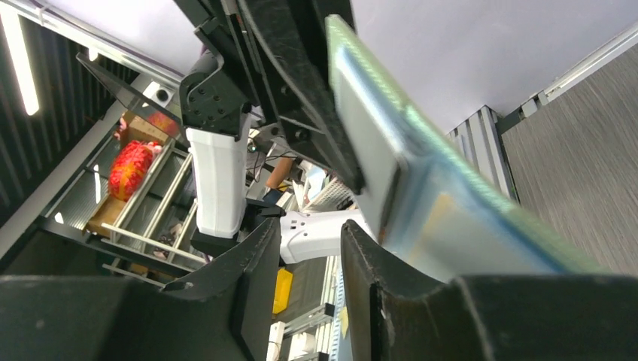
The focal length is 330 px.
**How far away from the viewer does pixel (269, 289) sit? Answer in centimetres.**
Roughly 12 centimetres

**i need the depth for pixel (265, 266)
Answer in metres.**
Roughly 0.10 metres

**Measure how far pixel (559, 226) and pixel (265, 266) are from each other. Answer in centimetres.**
Roughly 45 centimetres

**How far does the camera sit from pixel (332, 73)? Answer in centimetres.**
Roughly 15 centimetres

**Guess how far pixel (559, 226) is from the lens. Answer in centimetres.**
Roughly 41 centimetres

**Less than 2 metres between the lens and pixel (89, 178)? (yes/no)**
No

